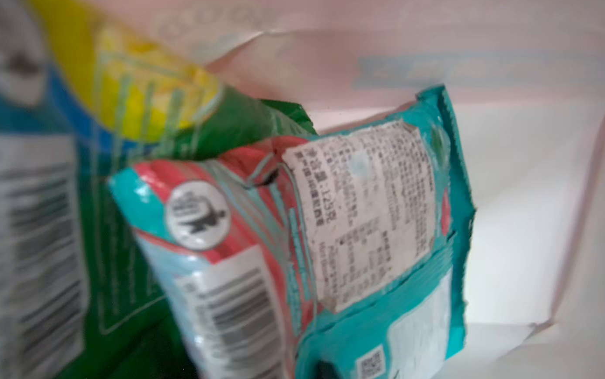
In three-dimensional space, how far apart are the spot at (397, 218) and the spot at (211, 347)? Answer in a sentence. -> A straight line from the spot at (397, 218) to the spot at (211, 347) would be 7.2 centimetres long.
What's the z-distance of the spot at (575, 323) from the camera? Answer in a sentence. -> Looking through the camera, the spot at (575, 323) is about 15.9 centimetres away.
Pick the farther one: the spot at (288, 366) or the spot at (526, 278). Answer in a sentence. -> Looking at the spot at (288, 366) and the spot at (526, 278), the one further back is the spot at (526, 278).
